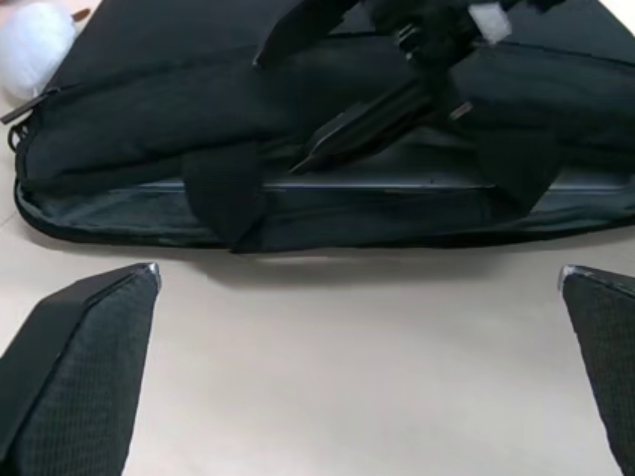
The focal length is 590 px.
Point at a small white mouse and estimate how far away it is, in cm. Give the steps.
Position in the image: (38, 35)
Opposite edges: (3, 86), (59, 3)
Apparent size = √((59 − 3)² + (86 − 3)²) = 100 px
True size ≈ 7.4 cm
Depth = focal length × true size ÷ apparent size = 590 × 7.4 ÷ 100 = 43.7 cm
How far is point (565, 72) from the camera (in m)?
0.317
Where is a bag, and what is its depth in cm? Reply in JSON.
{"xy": [158, 140], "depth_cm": 29.7}
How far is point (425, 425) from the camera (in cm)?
23.1
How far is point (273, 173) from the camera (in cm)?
28.8
